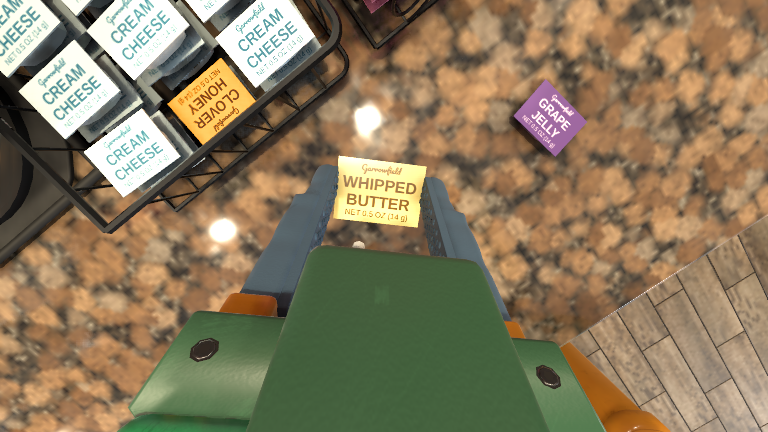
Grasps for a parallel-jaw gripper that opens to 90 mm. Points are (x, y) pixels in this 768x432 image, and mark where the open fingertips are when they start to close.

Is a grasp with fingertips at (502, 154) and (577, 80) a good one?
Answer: Yes

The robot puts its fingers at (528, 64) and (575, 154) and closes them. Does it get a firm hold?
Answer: Yes

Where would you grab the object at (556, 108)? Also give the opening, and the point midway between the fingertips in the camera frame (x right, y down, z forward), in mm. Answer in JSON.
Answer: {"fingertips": [[517, 147], [566, 92]], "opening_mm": 59, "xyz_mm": [134, -81, 246]}

